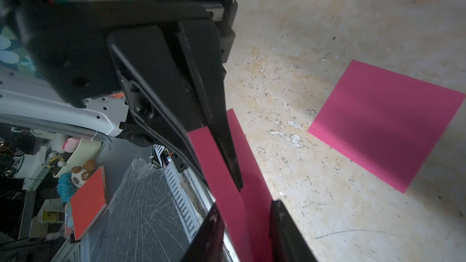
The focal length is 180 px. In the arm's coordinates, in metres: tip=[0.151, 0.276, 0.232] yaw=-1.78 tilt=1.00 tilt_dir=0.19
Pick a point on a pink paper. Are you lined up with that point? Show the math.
Pink paper: pixel (384, 117)
Where the gripper would land, going straight down: (318, 202)
Offset right in the image: about 0.110 m
Offset up in the image: about 0.108 m
Image right, in the arm's axes = (cos(yaw), sin(yaw)) = (cos(-1.78), sin(-1.78)) = (-0.208, -0.978)
Image up, in the arm's axes = (-sin(yaw), cos(yaw)) = (0.978, -0.208)
Move = offset right * image right + offset up * image up = 0.110 * (-0.208, -0.978) + 0.108 * (0.978, -0.208) = (0.083, -0.130) m
Target = tip + move = (0.151, 0.276) + (0.083, -0.130) = (0.234, 0.146) m
Distance to move = sqrt(0.083^2 + (-0.130)^2) = 0.154 m
Lined up (within 0.02 m)? 0.154 >= 0.02, so no
